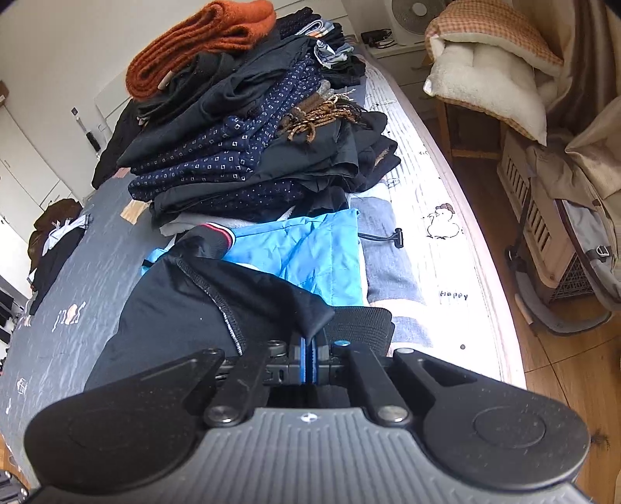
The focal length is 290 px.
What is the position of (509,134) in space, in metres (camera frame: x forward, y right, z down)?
(0.571, 0.532, -0.337)

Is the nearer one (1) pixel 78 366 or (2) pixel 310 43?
(2) pixel 310 43

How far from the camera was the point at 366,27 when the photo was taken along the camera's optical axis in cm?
109.8

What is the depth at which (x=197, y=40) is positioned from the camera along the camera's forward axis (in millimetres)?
234

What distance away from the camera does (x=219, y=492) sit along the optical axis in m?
0.035

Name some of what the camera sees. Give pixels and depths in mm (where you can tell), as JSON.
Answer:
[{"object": "white fan", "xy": [413, 15]}, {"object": "orange knit", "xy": [201, 42], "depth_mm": 239}, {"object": "pale wall", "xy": [70, 51]}, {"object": "floor", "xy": [562, 357]}, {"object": "bed", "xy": [97, 265], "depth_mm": 643}, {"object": "blue jacket", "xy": [311, 252], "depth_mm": 275}]

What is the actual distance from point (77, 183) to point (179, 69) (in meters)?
2.748

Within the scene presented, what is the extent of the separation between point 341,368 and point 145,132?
39.7 centimetres

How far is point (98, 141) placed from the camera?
1.713m

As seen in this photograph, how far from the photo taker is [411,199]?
0.376m

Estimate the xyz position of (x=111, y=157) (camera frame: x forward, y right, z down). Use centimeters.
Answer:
(130.5, -111.8, -60.1)

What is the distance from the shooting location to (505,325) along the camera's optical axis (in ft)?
0.762

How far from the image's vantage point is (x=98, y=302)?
0.516 meters

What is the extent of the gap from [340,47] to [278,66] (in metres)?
0.546

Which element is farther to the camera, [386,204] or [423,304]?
[386,204]

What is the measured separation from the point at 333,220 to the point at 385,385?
233 millimetres

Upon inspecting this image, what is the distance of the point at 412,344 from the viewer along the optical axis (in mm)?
231

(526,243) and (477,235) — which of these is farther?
(526,243)
